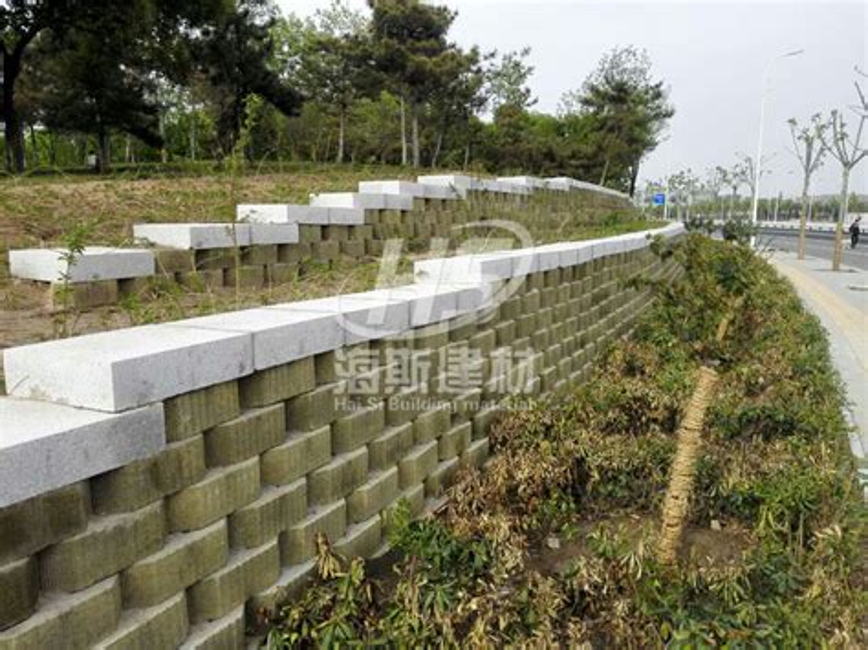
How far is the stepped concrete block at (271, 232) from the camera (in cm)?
497.7
